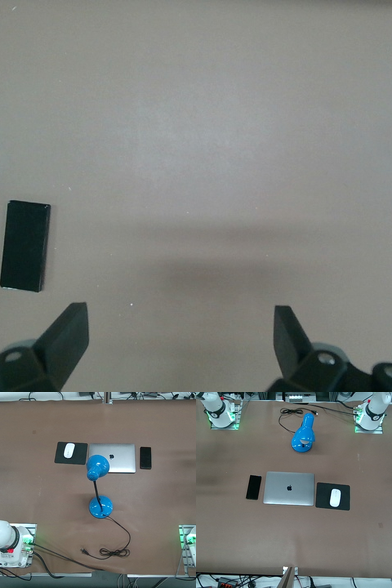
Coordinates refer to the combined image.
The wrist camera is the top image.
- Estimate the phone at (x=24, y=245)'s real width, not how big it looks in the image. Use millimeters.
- About 74 millimeters
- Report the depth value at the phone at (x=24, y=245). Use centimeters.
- About 55.1 centimeters
